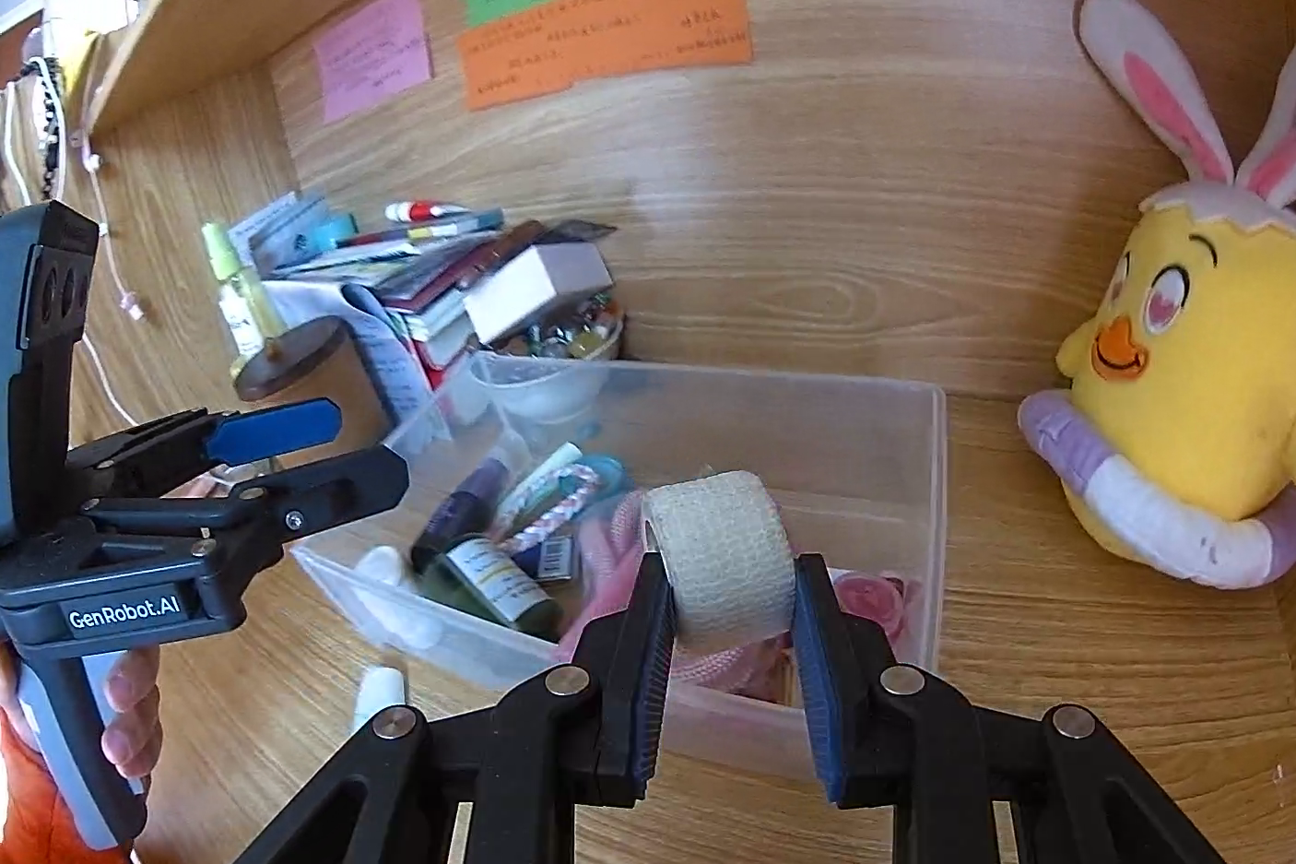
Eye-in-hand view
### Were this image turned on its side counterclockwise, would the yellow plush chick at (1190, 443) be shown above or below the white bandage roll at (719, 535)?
Above

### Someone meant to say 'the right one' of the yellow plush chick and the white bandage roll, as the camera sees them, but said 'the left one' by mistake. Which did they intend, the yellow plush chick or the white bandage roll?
The yellow plush chick

